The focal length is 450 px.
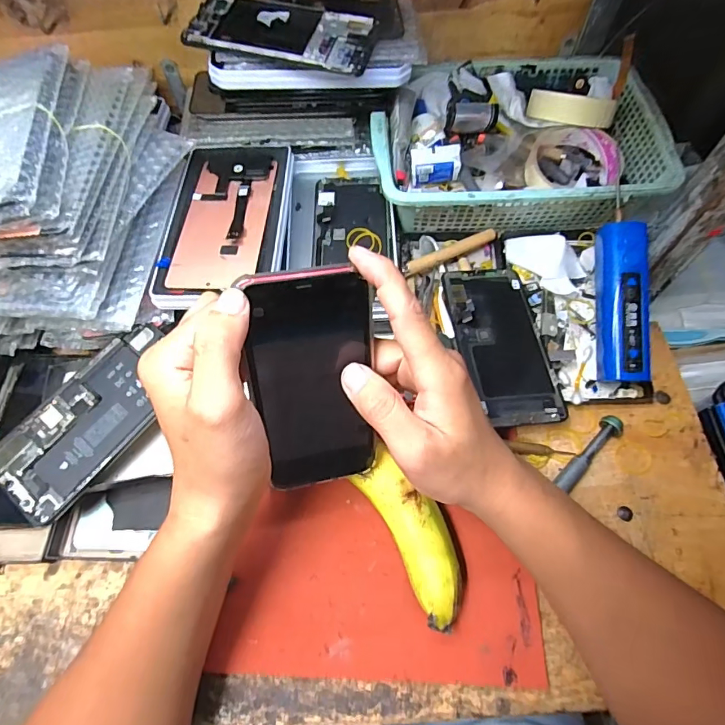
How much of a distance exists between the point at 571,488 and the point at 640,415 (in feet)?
0.298

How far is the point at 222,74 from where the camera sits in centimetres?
38.4

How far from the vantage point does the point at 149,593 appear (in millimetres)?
236

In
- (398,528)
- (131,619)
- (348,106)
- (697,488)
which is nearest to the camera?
(131,619)

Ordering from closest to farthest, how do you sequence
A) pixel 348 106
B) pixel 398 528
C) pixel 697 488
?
pixel 398 528, pixel 697 488, pixel 348 106

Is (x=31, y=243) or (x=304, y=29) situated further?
(x=304, y=29)

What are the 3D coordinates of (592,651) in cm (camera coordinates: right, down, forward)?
(13.8, 17.3, 27.0)

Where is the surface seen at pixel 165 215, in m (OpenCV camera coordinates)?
(-0.173, -0.129, 0.395)

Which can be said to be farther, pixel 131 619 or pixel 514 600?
pixel 514 600

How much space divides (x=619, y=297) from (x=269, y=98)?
361mm

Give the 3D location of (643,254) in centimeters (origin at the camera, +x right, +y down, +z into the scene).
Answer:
(22.6, -8.7, 36.2)

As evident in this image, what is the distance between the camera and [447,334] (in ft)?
1.267

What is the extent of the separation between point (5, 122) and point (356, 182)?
278mm

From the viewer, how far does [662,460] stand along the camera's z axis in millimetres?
355

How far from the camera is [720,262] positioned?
52.1 cm

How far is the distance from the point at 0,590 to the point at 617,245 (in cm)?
54.0

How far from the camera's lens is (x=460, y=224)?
1.433ft

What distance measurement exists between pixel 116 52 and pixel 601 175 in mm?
493

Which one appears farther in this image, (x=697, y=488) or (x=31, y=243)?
(x=697, y=488)

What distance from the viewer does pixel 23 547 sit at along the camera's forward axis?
13.24 inches

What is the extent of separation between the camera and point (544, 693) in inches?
11.47

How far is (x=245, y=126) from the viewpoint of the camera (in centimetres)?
44.0

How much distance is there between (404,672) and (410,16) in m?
0.513
